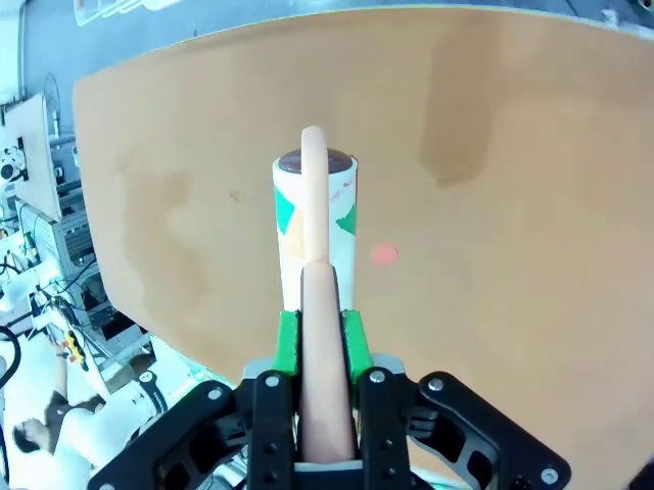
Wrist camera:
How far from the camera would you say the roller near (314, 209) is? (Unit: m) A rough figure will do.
0.17 metres
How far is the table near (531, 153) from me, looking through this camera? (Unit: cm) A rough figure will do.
27 centimetres
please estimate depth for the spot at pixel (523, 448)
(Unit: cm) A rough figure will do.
8 centimetres
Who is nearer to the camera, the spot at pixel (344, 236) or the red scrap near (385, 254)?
the spot at pixel (344, 236)
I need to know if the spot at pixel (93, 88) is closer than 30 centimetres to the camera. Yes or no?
no
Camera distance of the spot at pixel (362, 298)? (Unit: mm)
425 millimetres
